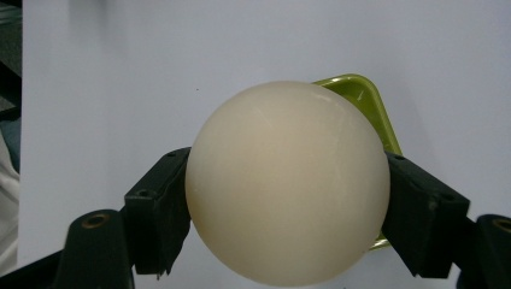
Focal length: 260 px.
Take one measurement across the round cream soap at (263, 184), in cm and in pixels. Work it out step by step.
True size: about 5.6 cm
Endpoints: (186, 184), (388, 184)
Apparent size = 388 - 186 = 202 px
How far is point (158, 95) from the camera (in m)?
0.25
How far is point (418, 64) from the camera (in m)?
0.24
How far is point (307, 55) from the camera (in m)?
0.25
